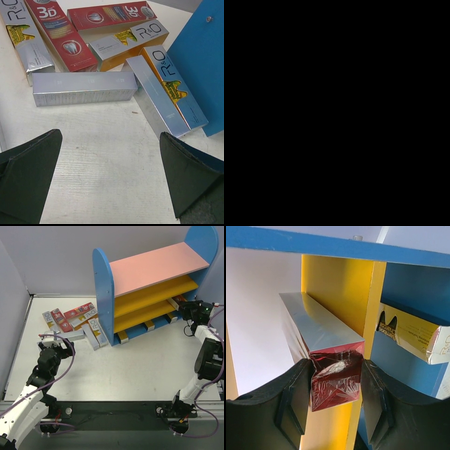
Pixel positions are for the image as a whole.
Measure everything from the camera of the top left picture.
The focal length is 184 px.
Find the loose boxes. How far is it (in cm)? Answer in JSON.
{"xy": [84, 88], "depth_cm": 29.0}
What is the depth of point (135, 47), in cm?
36.2
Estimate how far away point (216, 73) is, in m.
0.306
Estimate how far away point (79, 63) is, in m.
0.312
